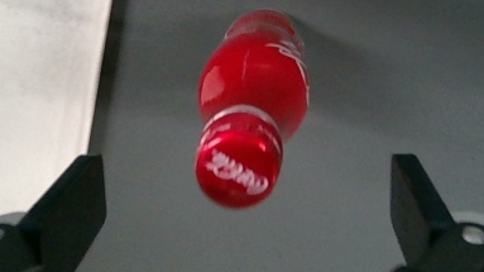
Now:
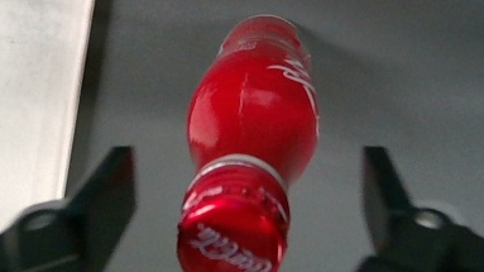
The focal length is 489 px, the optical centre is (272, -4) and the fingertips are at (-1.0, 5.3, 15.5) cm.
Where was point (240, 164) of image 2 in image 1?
[243, 111]
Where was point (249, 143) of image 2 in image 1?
[250, 98]
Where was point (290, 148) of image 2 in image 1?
[284, 107]
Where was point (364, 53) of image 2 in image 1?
[353, 42]
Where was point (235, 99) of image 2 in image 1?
[239, 68]
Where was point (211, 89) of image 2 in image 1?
[219, 62]
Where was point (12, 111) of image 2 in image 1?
[37, 95]
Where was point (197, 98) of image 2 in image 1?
[207, 71]
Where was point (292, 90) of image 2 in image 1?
[286, 63]
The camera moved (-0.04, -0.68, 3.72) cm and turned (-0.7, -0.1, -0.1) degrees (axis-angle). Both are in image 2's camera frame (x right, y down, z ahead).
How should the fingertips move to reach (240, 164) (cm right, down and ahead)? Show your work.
Same point in image 1: (243, 111)
Lens distortion: small
With the camera's turn undone = (243, 111) rotated by (0.7, 0.1, 0.1) degrees = (244, 105)
Shift in y = 105 − 164 = -59 px
Pixels from centre = 105 − (-4) = 109 px
Depth = (focal length × move down − pixels from centre × move ahead) ÷ shift = (489 × (-0.68) − 109 × 3.72) ÷ (-59) = (-332.52 − 405.48) ÷ (-59) = -738 ÷ (-59) = 12.5 cm
Right of the camera = (x − centre x) × depth ÷ focal length = (240 − 272) × 12.5 ÷ 489 = -0.8 cm
Down from the camera = (y − centre y) × depth ÷ focal length = (164 − (-4)) × 12.5 ÷ 489 = 4.3 cm
Offset = (right, down, depth) − fingertips = (-0.8, 4.3, 12.5) − (-1.0, 5.3, 15.5) = (0.2, -1.0, -3.0) cm
Between the fingers? maybe
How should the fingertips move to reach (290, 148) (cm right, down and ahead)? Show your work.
Same point in image 1: (284, 107)
Lens distortion: small
With the camera's turn undone = (284, 107) rotated by (0.7, 0.1, 0.1) degrees = (285, 101)
Shift in y = 101 − 148 = -47 px
Pixels from centre = 101 − (-4) = 105 px
Depth = (focal length × move down − pixels from centre × move ahead) ÷ shift = (489 × (-0.68) − 105 × 3.72) ÷ (-47) = (-332.52 − 390.6) ÷ (-47) = -723.12 ÷ (-47) = 15.4 cm
Right of the camera = (x − centre x) × depth ÷ focal length = (290 − 272) × 15.4 ÷ 489 = 0.6 cm
Down from the camera = (y − centre y) × depth ÷ focal length = (148 − (-4)) × 15.4 ÷ 489 = 4.8 cm
Offset = (right, down, depth) − fingertips = (0.6, 4.8, 15.4) − (-1.0, 5.3, 15.5) = (1.6, -0.5, -0.1) cm
Between the fingers? yes
